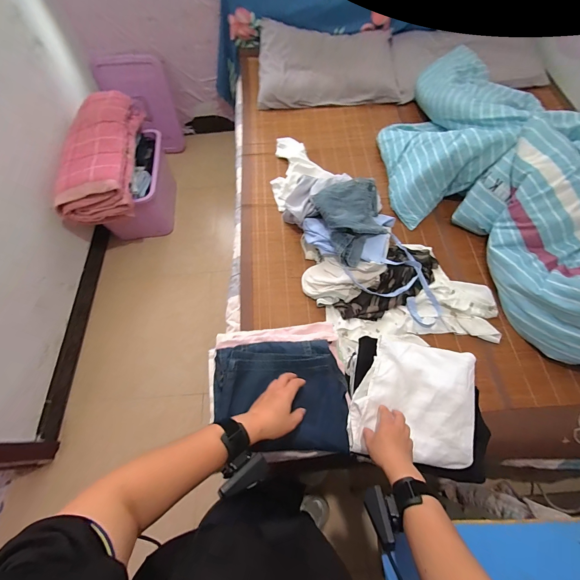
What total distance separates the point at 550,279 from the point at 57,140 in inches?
87.53

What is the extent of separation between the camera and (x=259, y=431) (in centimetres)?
43.0

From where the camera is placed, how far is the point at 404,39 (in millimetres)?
1491

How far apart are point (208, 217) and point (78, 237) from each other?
0.659 m

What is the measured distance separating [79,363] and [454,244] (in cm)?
170.1

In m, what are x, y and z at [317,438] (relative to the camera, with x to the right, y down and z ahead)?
(0.053, 0.282, 0.563)

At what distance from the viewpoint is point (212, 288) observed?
1505 millimetres

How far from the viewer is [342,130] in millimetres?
1410

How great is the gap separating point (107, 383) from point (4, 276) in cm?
58.2

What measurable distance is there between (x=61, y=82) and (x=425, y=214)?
1871mm

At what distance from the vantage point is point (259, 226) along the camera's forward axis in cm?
114.2

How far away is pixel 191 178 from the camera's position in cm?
194.4

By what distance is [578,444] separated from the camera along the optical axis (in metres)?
0.810

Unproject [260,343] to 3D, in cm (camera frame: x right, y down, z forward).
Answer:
(-6.4, 11.8, 64.5)

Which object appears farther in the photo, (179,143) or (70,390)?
(179,143)

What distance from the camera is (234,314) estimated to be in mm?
982

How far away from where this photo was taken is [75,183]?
1.260 m

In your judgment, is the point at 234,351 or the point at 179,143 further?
the point at 179,143

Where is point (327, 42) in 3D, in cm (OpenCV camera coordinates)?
(18.9, -125.6, 150.2)

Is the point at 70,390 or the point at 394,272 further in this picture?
the point at 70,390

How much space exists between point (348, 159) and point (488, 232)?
2.102ft

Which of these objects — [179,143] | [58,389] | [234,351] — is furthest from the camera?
[179,143]

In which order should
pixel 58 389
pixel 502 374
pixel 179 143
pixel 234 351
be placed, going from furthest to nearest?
pixel 179 143 > pixel 58 389 > pixel 502 374 > pixel 234 351
